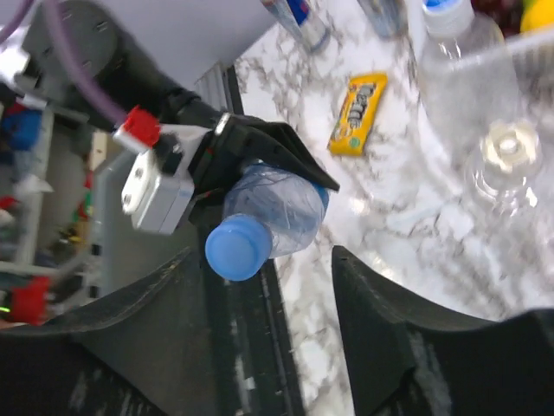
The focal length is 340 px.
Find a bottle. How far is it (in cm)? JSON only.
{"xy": [273, 210], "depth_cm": 23.6}
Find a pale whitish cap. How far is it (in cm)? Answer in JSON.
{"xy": [448, 17], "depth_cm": 23.7}
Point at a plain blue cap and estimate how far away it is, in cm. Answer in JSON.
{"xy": [239, 244], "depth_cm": 17.4}
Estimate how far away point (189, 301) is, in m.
0.128
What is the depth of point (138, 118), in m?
0.183
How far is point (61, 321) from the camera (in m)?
0.073
